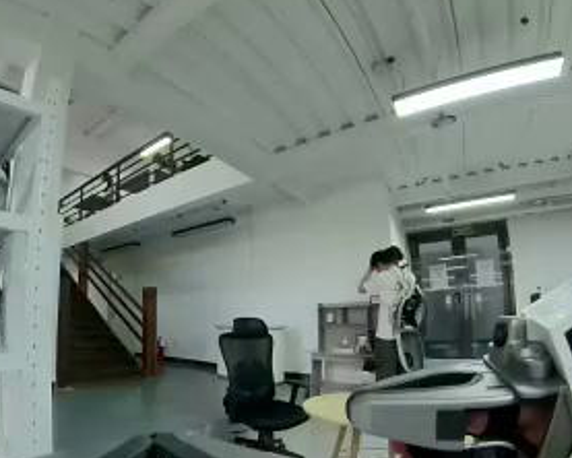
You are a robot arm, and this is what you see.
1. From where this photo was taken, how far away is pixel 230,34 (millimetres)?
1970
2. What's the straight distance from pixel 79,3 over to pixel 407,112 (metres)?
2.223
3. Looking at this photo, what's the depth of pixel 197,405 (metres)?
2.623
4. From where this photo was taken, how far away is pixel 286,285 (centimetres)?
457.5
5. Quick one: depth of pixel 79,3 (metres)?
1.412
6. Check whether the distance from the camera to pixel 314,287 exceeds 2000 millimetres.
yes
